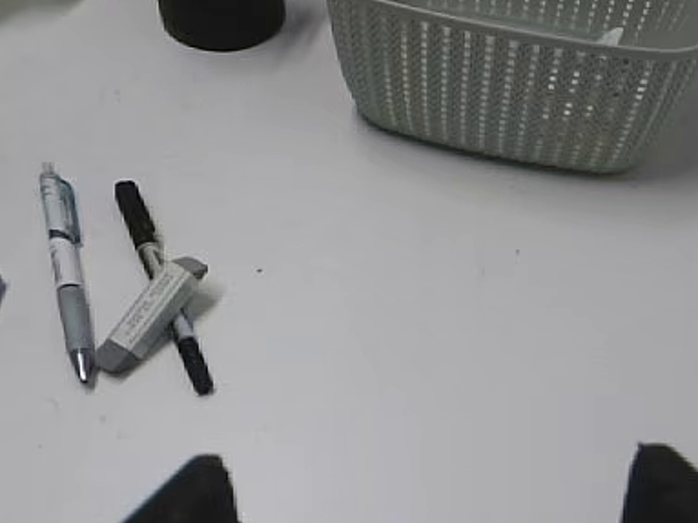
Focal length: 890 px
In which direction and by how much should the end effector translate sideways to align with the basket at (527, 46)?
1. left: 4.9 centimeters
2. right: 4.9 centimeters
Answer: 2
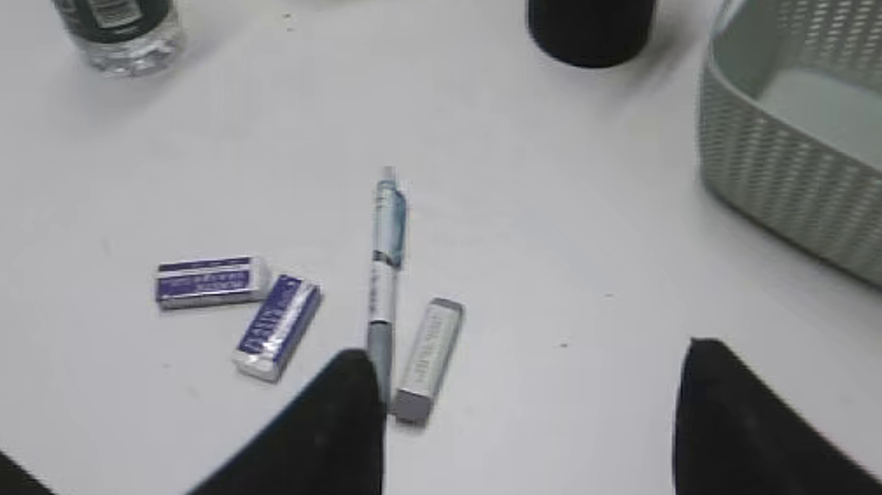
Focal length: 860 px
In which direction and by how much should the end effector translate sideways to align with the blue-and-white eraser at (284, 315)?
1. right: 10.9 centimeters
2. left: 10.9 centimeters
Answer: 2
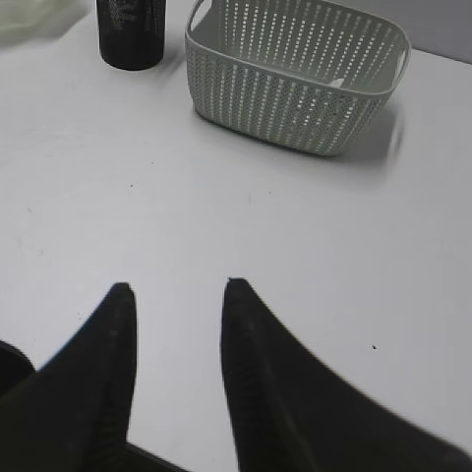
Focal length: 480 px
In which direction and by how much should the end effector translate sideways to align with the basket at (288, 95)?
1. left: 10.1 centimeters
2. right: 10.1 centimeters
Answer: 2
